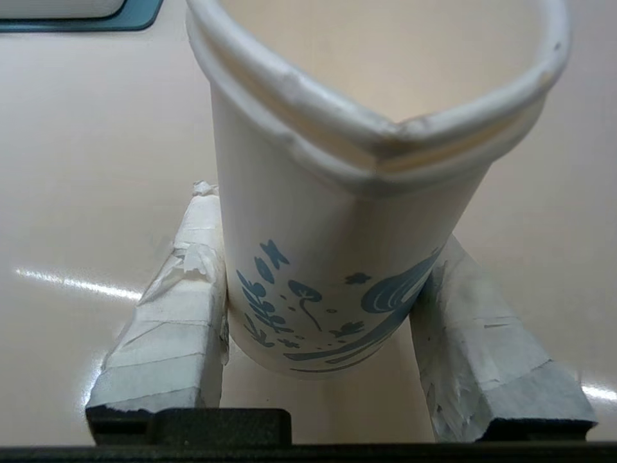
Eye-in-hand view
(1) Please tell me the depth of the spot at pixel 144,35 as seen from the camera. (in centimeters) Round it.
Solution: Close to 26 cm.
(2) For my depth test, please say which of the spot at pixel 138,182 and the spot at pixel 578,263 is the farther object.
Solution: The spot at pixel 138,182 is the farther one.
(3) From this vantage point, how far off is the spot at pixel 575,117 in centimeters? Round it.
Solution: The depth is 21 cm.
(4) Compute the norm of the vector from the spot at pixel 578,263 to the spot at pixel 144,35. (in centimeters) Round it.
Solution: Straight line: 27 cm.
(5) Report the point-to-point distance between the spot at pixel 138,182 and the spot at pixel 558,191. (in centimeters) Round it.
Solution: The distance is about 20 cm.
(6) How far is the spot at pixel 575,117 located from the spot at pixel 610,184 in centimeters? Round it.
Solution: It's about 4 cm.
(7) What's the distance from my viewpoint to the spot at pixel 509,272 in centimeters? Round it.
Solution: Somewhere near 17 cm.
